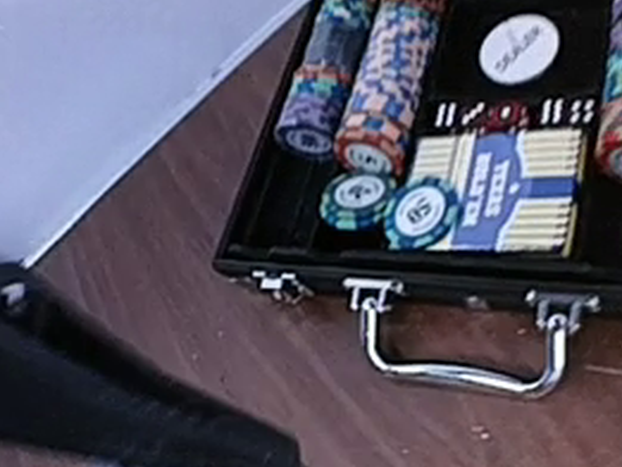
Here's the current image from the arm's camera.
<question>Camera distance of the spot at [56, 380]? Tell me briefly.</question>
<answer>The depth of the spot at [56, 380] is 12.1 cm.</answer>
<question>Depth comparison between the spot at [594, 122] and the spot at [120, 406]: which is farther? Answer in a sentence.</question>
<answer>Checking the spot at [594, 122] against the spot at [120, 406], the farther from the camera turns out to be the spot at [594, 122].</answer>
<question>between the spot at [434, 134] and the spot at [58, 86] which is further from camera
Answer in a sentence.</question>
<answer>From the camera's viewpoint, the farther of the spot at [434, 134] and the spot at [58, 86] is the spot at [58, 86].</answer>
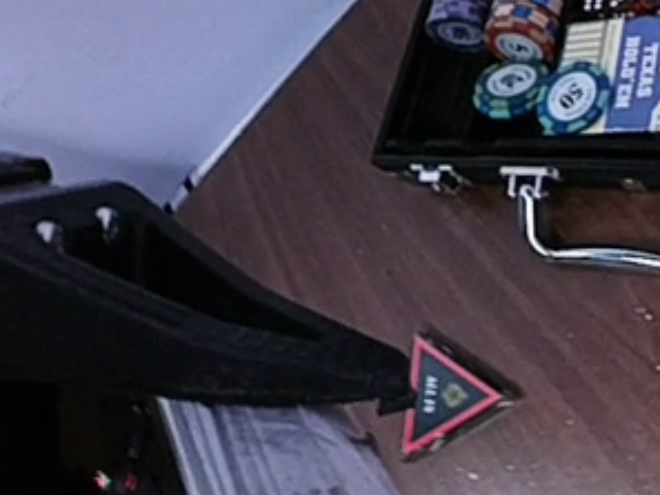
<question>Camera distance of the spot at [83, 436]? Tell me briefly.</question>
<answer>The depth of the spot at [83, 436] is 16.4 cm.</answer>
<question>Depth comparison between the spot at [274, 283] and the spot at [7, 340]: which is farther? Answer in a sentence.</question>
<answer>Checking the spot at [274, 283] against the spot at [7, 340], the farther from the camera turns out to be the spot at [274, 283].</answer>
<question>between the spot at [310, 147] and the spot at [456, 338] which is further from camera
Answer in a sentence.</question>
<answer>From the camera's viewpoint, the farther of the spot at [310, 147] and the spot at [456, 338] is the spot at [310, 147].</answer>
